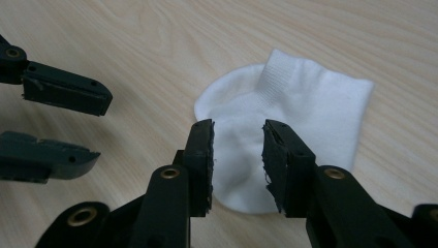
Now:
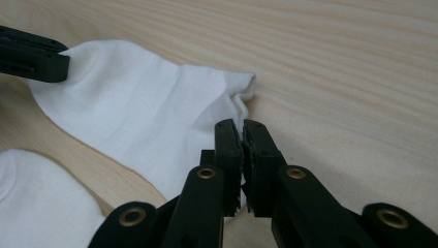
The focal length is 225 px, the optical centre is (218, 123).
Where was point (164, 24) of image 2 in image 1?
hidden
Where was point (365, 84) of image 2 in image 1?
out of view
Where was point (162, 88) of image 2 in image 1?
hidden
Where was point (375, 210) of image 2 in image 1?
on the gripper
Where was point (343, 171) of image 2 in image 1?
out of view
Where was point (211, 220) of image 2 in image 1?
on the gripper
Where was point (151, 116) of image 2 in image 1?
hidden
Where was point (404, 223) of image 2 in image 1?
on the gripper
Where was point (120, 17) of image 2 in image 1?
[264, 53]
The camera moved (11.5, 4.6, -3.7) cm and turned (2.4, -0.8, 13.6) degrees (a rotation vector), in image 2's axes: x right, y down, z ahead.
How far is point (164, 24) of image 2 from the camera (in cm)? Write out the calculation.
Match in image 1: hidden, so can't triangulate
Depth by eye ≈ 19.1 cm
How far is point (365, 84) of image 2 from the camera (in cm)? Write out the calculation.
Match in image 1: out of view, so can't triangulate
Depth by eye ≈ 13.4 cm
